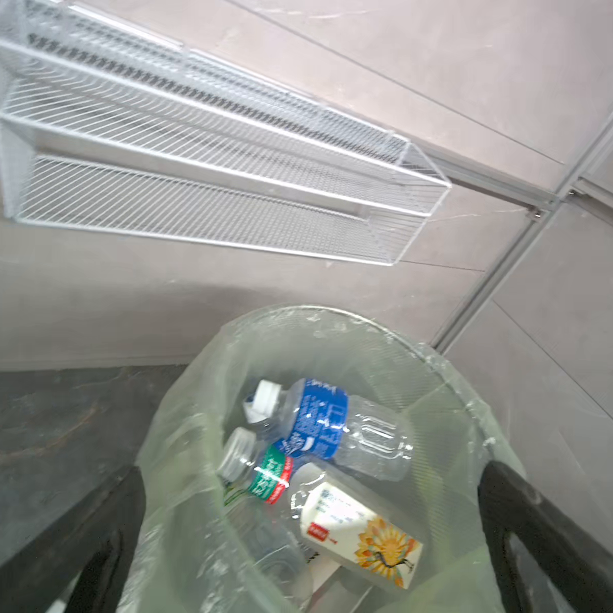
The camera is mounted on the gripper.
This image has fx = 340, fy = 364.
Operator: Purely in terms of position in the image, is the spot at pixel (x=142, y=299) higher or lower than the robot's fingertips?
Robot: Higher.
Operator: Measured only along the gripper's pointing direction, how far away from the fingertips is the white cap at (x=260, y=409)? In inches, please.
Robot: Around 7.8 in.
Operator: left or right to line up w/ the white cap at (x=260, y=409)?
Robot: Left.
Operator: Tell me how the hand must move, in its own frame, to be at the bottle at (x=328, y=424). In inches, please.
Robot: 0.7 in right / 6.5 in down / 7.0 in forward.
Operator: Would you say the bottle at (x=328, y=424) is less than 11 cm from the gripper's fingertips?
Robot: No.
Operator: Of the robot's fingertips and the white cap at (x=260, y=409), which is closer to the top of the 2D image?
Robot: The white cap at (x=260, y=409).
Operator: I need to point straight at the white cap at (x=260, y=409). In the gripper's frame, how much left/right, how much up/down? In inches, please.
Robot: 2.0 in left / 6.6 in down.
